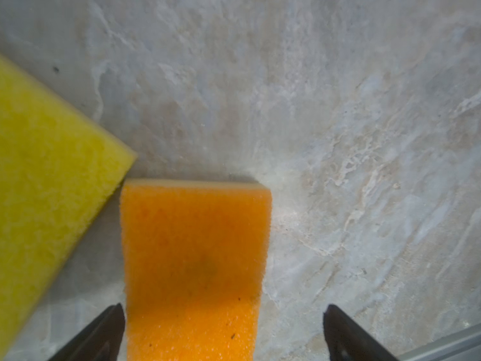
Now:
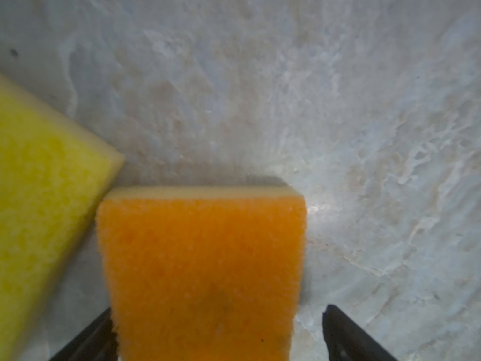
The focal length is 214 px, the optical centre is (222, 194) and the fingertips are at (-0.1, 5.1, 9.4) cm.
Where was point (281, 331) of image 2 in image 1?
[253, 291]
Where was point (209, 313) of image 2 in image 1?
[200, 276]
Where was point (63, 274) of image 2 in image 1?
[75, 251]
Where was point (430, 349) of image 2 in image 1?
[363, 315]
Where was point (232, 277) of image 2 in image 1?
[218, 247]
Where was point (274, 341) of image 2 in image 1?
[247, 300]
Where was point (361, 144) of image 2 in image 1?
[310, 155]
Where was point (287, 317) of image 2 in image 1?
[258, 280]
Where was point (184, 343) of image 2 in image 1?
[179, 301]
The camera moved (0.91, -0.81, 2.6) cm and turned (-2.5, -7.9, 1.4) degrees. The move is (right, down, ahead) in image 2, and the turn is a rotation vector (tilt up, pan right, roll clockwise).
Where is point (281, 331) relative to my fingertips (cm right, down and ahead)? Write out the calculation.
Match in image 1: (253, 291)
Lens distortion: small
With the camera's turn undone = (253, 291) rotated by (2.5, 7.9, -1.4) degrees = (285, 282)
Disparity in y = 282 - 331 = -49 px
Pixels from centre = 282 - 194 = 88 px
Depth = (focal length * move down - pixels from centre * move ahead) / disparity = (214 * (-0.81) - 88 * 2.6) / (-49) = (-173.34 - 228.8) / (-49) = -402.14 / (-49) = 8.2 cm
Right of the camera: about 2.2 cm
Down from the camera: about 4.9 cm
From the fingertips = (right, down, depth) - fingertips = (2.2, 4.9, 8.2) - (-0.1, 5.1, 9.4) = (2.3, -0.2, -1.2) cm
Between the fingers? maybe
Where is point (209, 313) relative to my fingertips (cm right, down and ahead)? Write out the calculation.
Match in image 1: (200, 276)
Lens distortion: small
With the camera's turn undone = (200, 276) rotated by (2.5, 7.9, -1.4) degrees = (232, 265)
Disparity in y = 265 - 313 = -48 px
Pixels from centre = 265 - 194 = 71 px
Depth = (focal length * move down - pixels from centre * move ahead) / disparity = (214 * (-0.81) - 71 * 2.6) / (-48) = (-173.34 - 184.6) / (-48) = -357.94 / (-48) = 7.5 cm
Right of the camera: about -0.5 cm
Down from the camera: about 3.9 cm
From the fingertips = (right, down, depth) - fingertips = (-0.5, 3.9, 7.5) - (-0.1, 5.1, 9.4) = (-0.4, -1.2, -1.9) cm
Between the fingers? no
